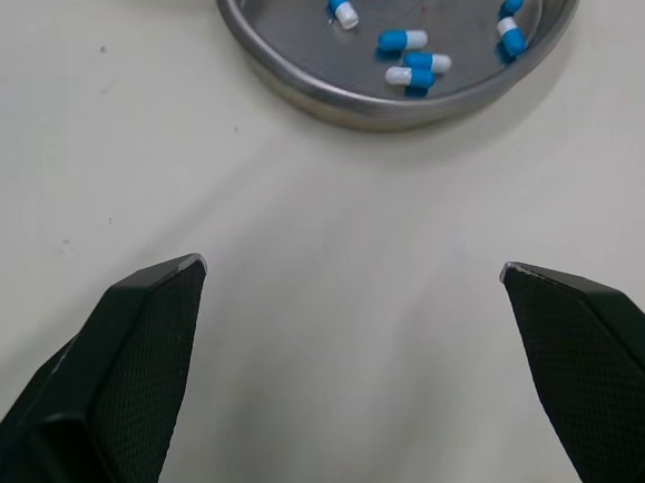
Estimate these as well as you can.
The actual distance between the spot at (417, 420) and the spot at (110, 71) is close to 0.163 m.
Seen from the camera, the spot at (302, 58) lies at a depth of 0.175 m.
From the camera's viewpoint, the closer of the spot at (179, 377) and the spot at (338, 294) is the spot at (179, 377).
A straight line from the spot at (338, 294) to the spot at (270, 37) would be 0.107 m long.
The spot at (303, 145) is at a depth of 0.164 m.
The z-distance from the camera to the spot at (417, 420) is 0.132 m.
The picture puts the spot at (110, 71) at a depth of 0.160 m.
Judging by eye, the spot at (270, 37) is 0.172 m from the camera.
